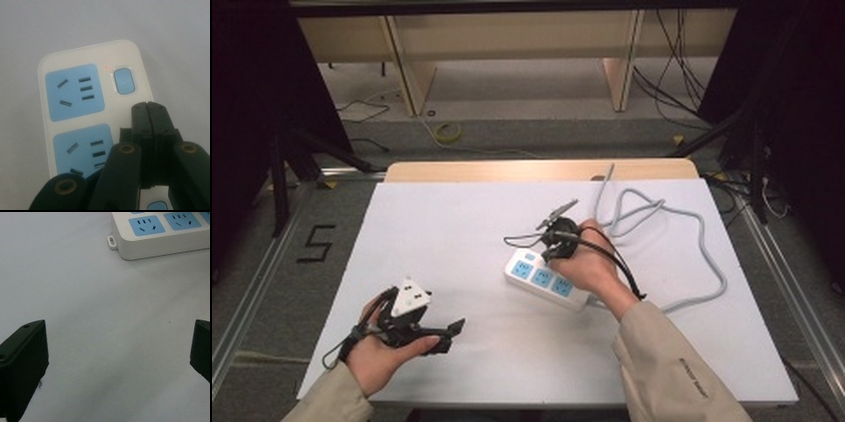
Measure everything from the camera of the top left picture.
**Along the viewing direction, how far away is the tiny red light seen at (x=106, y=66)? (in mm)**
128 millimetres

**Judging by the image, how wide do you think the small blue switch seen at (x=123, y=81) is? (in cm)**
1.1 centimetres

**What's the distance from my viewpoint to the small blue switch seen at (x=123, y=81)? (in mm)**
125 millimetres

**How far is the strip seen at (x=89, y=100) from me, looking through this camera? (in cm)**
12.1 centimetres

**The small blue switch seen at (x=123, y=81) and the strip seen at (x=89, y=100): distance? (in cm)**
2.5 centimetres

